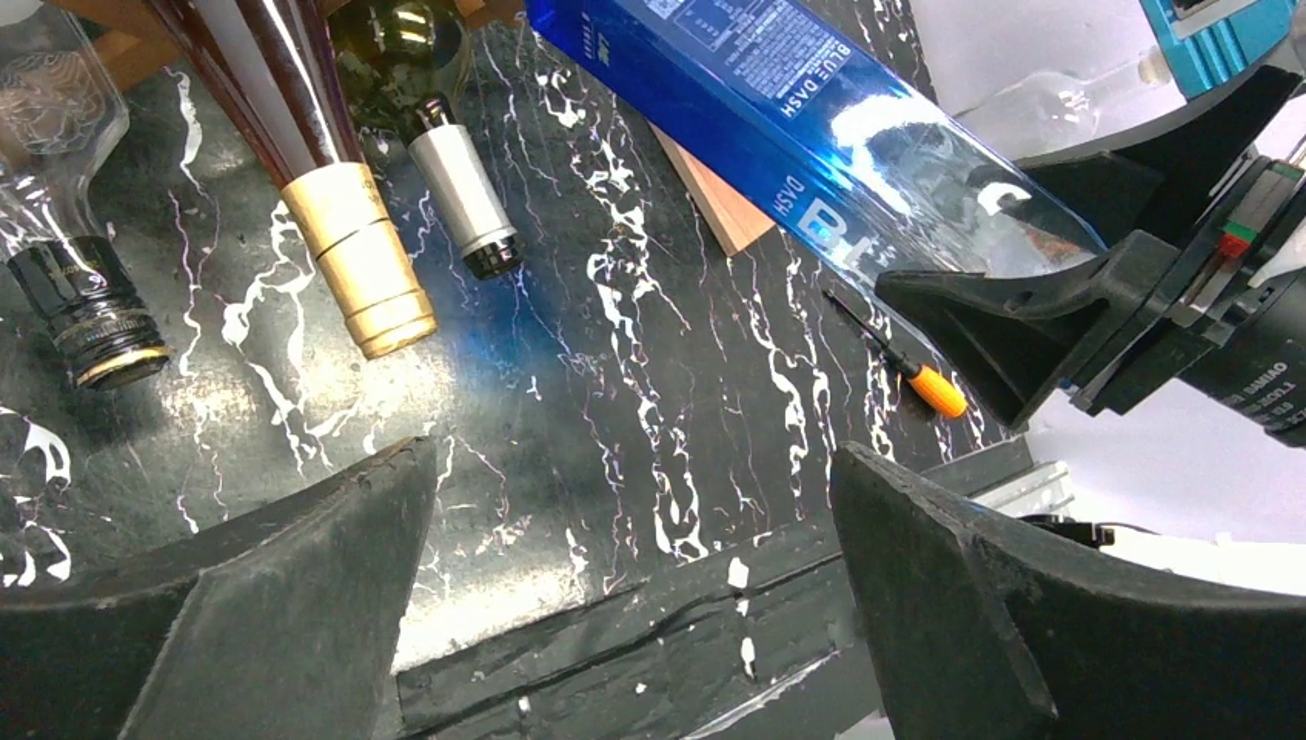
Question: Suppose the picture is mirrored left-to-right. Is the gold foil cap seen at (x=333, y=199) then to the right or left of the blue bottle seen at (x=746, y=77)?
A: right B: left
Answer: A

Question: If the picture were reflected across its vertical centre line, is the wine bottle seen at (x=60, y=100) then to the right or left of the blue bottle seen at (x=746, y=77)?
A: right B: left
Answer: A

Question: If the gold foil cap seen at (x=333, y=199) and the wine bottle seen at (x=60, y=100) swapped places, would the gold foil cap seen at (x=333, y=199) end up farther right in the picture?
A: yes B: no
Answer: B

